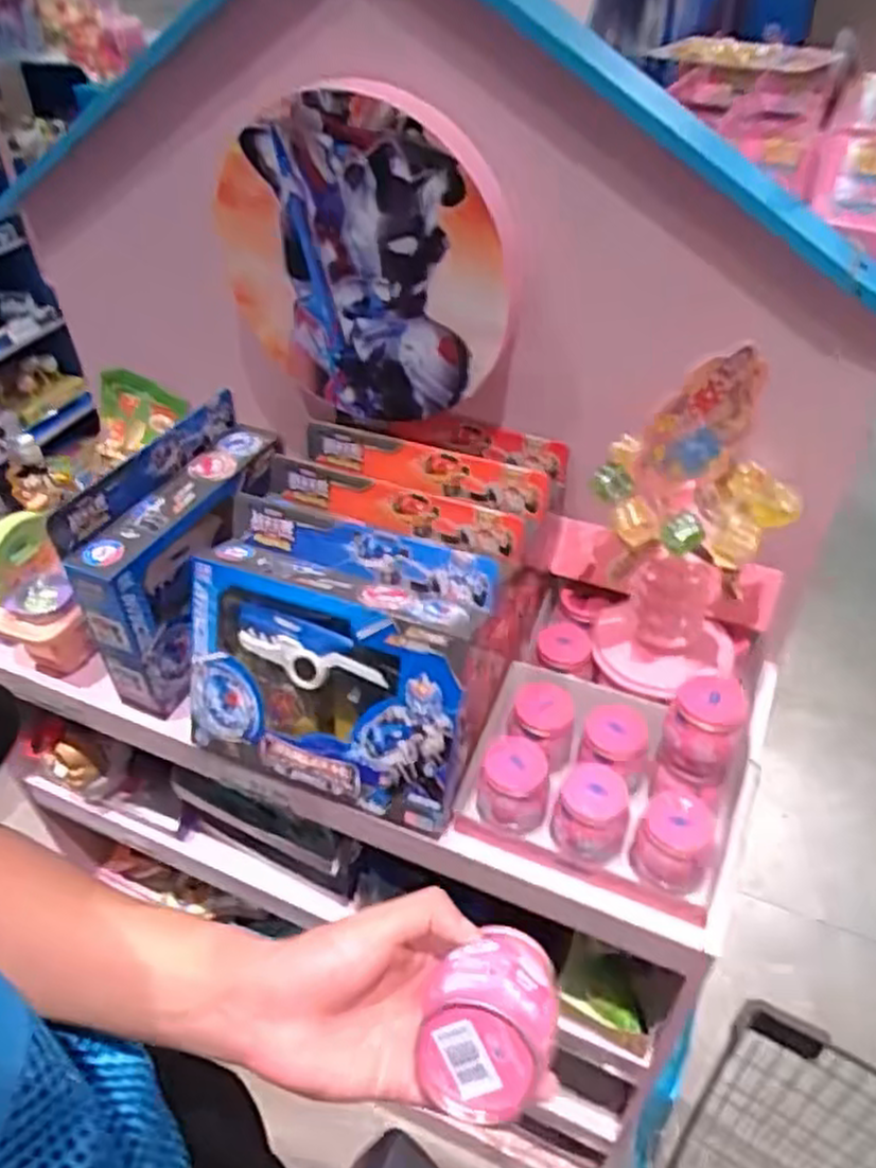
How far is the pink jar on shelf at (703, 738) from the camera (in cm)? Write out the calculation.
Endpoints: (730, 676), (689, 785)
Real span ≈ 9.9 cm
Span in the image = √((730 − 689)² + (785 − 676)²) = 116 px
Focal length ≈ 800 px
Distance = focal length × real span ÷ span in the image = 800 × 9.9 ÷ 116 = 68.3 cm
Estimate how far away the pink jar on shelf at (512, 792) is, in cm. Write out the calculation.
Endpoints: (511, 735), (511, 835)
Real span ≈ 9.0 cm
Span in the image = 835 − 735 = 100 px
Distance = focal length × real span ÷ span in the image = 800 × 9.0 ÷ 100 = 72.0 cm
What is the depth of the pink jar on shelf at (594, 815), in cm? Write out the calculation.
Endpoints: (589, 762), (590, 869)
Real span ≈ 9.3 cm
Span in the image = √((590 − 589)² + (869 − 762)²) = 107 px
Distance = focal length × real span ÷ span in the image = 800 × 9.3 ÷ 107 = 69.5 cm
